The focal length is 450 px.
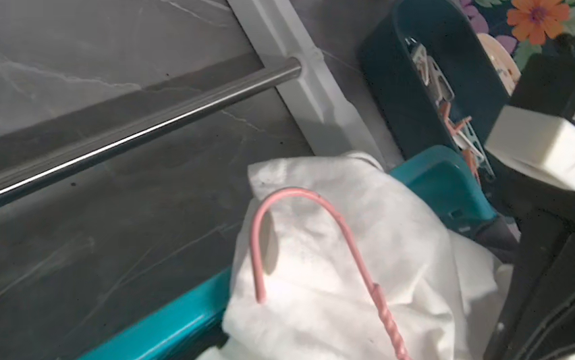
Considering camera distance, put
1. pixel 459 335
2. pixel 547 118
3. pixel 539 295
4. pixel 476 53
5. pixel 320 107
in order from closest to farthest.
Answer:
pixel 547 118
pixel 539 295
pixel 459 335
pixel 320 107
pixel 476 53

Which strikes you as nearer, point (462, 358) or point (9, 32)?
point (462, 358)

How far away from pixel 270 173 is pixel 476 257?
13.1 centimetres

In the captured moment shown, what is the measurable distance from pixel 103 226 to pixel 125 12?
0.157 m

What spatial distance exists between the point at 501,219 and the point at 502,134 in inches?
6.94

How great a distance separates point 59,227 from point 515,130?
0.798ft

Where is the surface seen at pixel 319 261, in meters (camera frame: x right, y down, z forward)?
(0.015, 0.035, 0.214)

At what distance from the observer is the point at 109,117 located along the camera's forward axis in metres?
0.305

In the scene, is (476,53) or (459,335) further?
(476,53)

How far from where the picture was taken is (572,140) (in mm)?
168

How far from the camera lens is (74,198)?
275 mm

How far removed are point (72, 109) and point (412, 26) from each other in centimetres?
40.1

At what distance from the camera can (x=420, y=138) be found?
0.451m

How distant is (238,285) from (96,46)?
212mm

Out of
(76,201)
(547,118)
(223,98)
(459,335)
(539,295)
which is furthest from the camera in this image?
(223,98)

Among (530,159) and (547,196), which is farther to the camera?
(547,196)

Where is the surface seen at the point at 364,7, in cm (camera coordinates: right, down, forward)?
(9.2, -19.7, 53.4)

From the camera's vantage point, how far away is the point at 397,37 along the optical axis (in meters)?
0.431

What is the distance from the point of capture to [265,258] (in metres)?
0.205

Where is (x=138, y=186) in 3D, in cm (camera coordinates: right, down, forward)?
(-9.8, 0.3, 30.0)

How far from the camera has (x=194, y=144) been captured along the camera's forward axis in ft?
1.093

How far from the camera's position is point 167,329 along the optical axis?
182 millimetres

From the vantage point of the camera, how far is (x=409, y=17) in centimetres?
51.2
